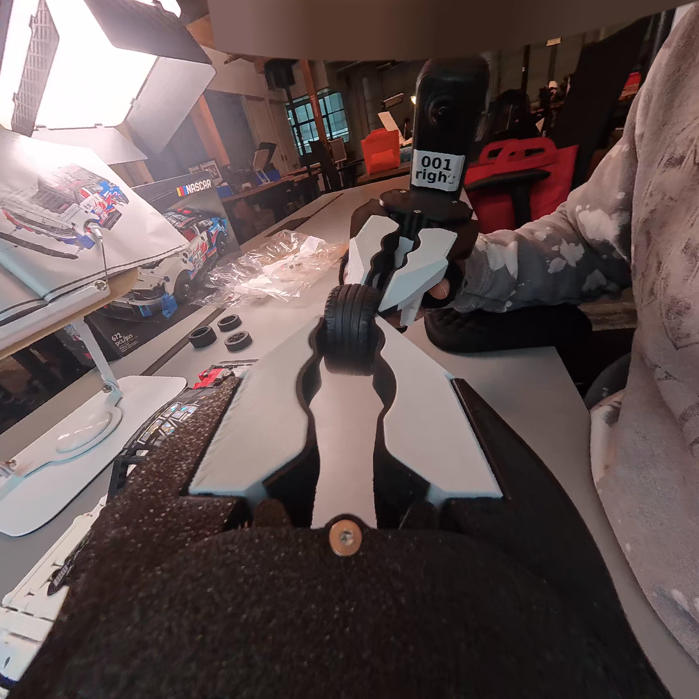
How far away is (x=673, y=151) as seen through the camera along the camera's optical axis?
16.4cm

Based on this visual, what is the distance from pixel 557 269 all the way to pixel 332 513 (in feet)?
1.08

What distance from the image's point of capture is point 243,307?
640 millimetres

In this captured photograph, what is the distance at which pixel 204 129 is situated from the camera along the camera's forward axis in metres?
3.58

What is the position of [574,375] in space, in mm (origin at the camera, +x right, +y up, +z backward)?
(243, -29, -317)

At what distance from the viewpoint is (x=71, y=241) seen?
34.8cm

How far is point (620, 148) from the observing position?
245 millimetres

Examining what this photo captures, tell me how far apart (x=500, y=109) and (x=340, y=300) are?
4143 millimetres

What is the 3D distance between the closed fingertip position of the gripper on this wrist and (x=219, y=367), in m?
0.27

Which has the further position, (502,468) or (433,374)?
(433,374)

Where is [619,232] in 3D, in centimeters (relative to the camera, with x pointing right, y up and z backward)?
(24.1, 10.4, -26.1)

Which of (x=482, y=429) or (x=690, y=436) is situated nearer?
(x=482, y=429)

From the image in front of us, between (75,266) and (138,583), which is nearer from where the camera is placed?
(138,583)

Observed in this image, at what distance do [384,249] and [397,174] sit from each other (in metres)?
2.68

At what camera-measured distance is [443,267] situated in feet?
0.59

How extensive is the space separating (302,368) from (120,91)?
0.74 meters

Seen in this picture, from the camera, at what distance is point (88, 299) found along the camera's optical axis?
336 mm

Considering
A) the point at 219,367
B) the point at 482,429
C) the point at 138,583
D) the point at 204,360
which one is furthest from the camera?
the point at 204,360

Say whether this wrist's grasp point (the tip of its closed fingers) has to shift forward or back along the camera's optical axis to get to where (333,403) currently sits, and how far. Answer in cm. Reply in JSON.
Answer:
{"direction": "forward", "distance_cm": 18.0}

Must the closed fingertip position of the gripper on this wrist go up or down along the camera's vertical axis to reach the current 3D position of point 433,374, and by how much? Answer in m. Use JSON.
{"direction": "down", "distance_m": 0.023}

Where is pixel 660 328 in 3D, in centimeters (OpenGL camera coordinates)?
(17.7, 1.2, -16.7)

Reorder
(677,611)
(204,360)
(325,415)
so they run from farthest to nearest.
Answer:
(204,360) > (325,415) > (677,611)

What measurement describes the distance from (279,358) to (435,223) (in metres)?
0.17

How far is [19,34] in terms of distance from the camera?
35.9cm

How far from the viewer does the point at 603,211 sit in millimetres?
270

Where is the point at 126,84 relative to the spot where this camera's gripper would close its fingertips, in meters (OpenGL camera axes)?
(-0.389, 0.448, -0.359)

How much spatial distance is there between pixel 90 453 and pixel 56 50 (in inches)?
18.01
